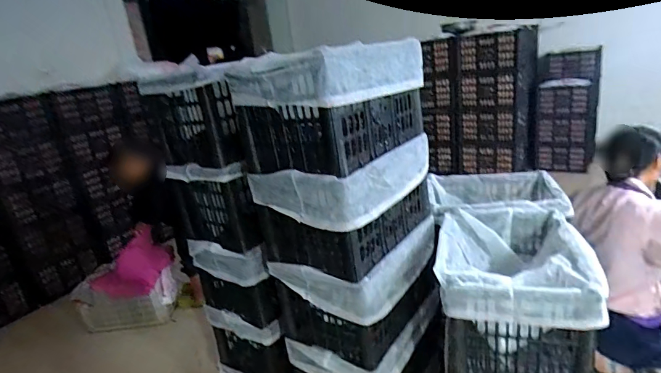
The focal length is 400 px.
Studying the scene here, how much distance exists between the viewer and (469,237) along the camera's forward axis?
1303 millimetres

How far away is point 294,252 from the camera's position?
1123 millimetres

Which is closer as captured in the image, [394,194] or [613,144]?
[394,194]

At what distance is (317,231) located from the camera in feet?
3.423

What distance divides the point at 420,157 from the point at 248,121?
0.516 m

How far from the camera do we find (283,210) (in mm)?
1060

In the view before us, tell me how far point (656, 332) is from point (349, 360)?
1.037 meters

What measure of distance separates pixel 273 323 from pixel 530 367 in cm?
78.2

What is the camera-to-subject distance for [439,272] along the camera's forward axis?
1.004 m

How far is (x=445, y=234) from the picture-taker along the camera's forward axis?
115.6 centimetres

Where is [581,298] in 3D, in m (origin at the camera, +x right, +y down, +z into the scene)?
(0.548, 0.244, 0.872)

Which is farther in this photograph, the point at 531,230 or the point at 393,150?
the point at 531,230

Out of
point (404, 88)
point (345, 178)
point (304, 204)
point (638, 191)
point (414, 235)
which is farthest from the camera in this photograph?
point (638, 191)

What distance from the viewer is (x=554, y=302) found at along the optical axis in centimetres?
90.0

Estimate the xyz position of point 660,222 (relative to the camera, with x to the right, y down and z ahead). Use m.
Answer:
(1.053, 0.113, 1.275)

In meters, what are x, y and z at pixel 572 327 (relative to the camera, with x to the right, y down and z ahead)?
(0.553, 0.322, 0.912)

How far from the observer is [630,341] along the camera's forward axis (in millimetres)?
1372

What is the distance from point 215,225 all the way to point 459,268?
0.752 m

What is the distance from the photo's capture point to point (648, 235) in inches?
51.03

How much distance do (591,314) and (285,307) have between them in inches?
31.90

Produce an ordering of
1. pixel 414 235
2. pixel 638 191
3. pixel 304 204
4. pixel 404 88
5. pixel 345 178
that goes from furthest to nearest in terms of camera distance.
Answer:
pixel 638 191 > pixel 414 235 > pixel 404 88 > pixel 304 204 > pixel 345 178

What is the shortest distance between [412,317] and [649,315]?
2.755ft

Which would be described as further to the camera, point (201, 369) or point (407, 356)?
point (201, 369)
